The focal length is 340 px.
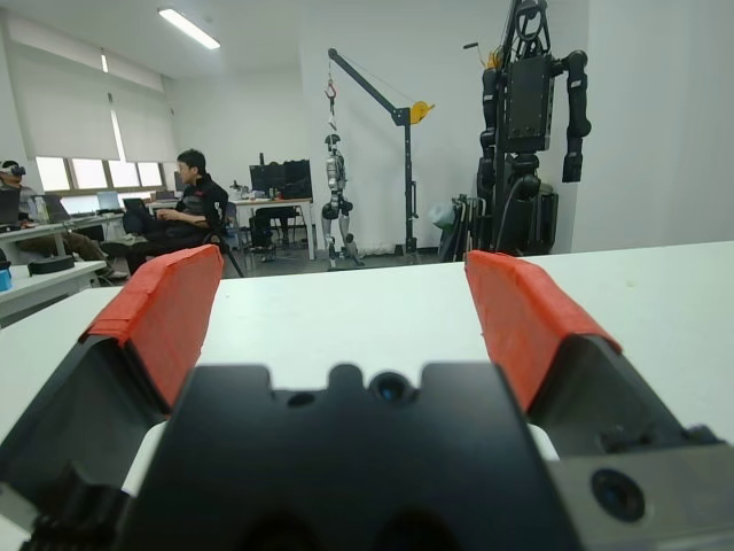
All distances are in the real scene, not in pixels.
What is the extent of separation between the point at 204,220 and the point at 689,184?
10.526 ft

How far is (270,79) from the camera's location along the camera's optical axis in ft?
15.345

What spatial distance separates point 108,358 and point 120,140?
216.95 inches

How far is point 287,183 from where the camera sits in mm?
3900

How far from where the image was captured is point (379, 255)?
11.538 feet

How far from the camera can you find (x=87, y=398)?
0.236 ft

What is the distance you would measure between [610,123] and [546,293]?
2.719 m

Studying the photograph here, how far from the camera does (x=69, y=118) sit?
377.2 centimetres

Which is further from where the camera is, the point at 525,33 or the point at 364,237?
the point at 364,237

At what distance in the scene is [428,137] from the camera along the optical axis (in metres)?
3.134

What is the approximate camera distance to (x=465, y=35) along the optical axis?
9.727 feet

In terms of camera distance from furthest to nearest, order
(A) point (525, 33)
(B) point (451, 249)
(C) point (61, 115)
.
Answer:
(C) point (61, 115)
(B) point (451, 249)
(A) point (525, 33)

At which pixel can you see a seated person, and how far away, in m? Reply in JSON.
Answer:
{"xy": [189, 214], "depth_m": 2.613}

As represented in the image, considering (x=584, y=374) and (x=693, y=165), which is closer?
(x=584, y=374)

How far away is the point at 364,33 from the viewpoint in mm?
3016

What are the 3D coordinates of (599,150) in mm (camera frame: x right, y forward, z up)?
(1589, 2138, 863)

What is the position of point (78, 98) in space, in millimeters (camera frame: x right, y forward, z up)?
(-3024, 3852, 2166)

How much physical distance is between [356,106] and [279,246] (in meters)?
2.036
